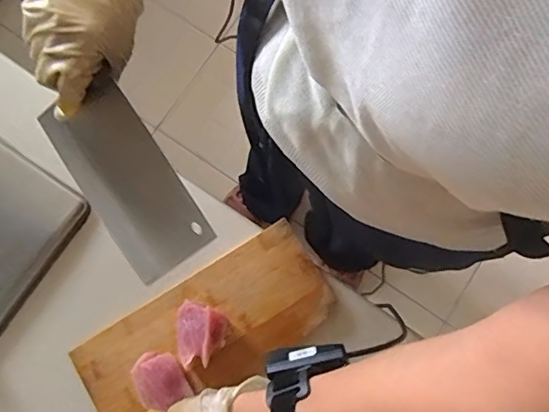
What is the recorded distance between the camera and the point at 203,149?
130.5 centimetres

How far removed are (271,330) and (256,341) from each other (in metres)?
0.020

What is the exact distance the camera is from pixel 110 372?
55.4cm

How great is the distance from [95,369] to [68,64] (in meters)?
0.327

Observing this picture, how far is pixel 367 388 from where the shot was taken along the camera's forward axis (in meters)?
0.349

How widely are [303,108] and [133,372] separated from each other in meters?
0.340

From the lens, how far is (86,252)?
23.06 inches

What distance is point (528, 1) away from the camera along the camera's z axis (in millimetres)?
187

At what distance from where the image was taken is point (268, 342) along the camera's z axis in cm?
56.2

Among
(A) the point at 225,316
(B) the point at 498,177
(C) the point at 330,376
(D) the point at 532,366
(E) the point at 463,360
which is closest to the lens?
(B) the point at 498,177

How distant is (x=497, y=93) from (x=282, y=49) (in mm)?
209

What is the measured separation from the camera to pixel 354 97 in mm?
302

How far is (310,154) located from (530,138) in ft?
0.687

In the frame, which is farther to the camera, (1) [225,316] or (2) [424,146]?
(1) [225,316]

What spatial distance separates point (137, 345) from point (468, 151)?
0.442 m

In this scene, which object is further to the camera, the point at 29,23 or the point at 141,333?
the point at 141,333

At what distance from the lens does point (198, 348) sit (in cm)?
53.4

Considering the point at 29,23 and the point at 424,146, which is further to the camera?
the point at 29,23

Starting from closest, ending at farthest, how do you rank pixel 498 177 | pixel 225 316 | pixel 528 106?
pixel 528 106, pixel 498 177, pixel 225 316

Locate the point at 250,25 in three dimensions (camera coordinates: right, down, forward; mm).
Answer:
(-20, -151, 426)

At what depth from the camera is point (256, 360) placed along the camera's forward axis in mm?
558

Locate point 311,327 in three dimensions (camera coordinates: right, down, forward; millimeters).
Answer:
(39, 131, 566)

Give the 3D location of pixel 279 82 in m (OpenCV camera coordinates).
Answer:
(0.004, -0.094, 0.392)
